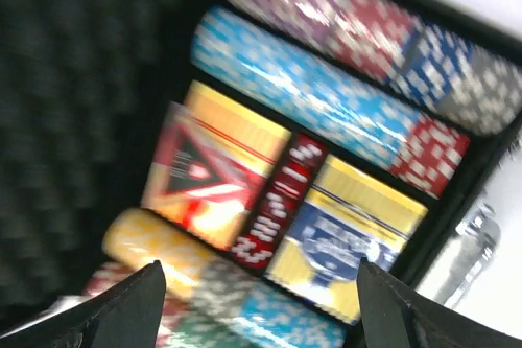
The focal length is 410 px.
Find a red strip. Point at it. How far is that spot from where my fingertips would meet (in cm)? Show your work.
Where the fingertips would meet: at (260, 272), depth ≈ 14.9 cm
Red strip: at (280, 200), depth ≈ 26.9 cm
Ahead = object depth − fingertip depth = 26.9 − 14.9 = 12.0 cm
Right of the fingertips ≈ 0.8 cm
Down from the fingertips ≈ -3.1 cm
Distance = √(ahead² + right² + down²) = √(12.0² + 0.8² + (-3.1)²) = 12.4 cm
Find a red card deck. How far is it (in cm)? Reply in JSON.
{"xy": [217, 168], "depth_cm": 26.8}
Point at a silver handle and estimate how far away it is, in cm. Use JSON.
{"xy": [480, 262], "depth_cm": 26.9}
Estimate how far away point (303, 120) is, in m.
0.247
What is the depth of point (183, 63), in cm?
25.4
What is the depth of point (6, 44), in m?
0.170
